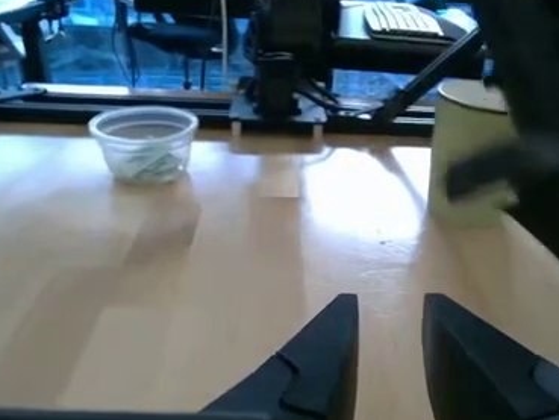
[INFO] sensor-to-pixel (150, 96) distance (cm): 74.0
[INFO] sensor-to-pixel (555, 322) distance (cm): 33.7
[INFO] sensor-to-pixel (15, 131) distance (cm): 64.3
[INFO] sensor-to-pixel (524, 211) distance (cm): 26.7
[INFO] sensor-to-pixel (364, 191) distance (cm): 52.0
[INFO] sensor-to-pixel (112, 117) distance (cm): 54.7
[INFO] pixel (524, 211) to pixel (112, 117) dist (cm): 43.4
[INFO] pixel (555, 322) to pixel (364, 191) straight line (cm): 23.7
